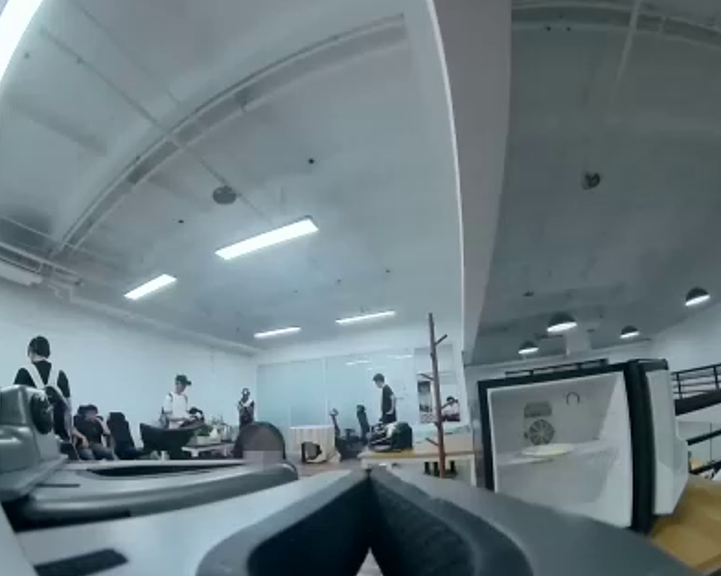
How far from the camera would you say the surface at <274, 116> is? -> 2.22 m
Say which is nearer to the lens: the surface at <381, 330> or the surface at <519, 92>. -> the surface at <519, 92>
Distance from camera: which is greater, the surface at <519, 166> or the surface at <532, 267>? -> the surface at <532, 267>
Give the depth of the surface at <324, 194> relative to the camera. -> 3.15 m
How far away does the surface at <510, 328> sit from the point where this was shot? -> 5.47 m
How far apart are the surface at <381, 330> and the surface at <510, 328> in real space, point to point? -> 2.80 m
distance from the surface at <519, 92> to the surface at <274, 116>? -> 2.00 m
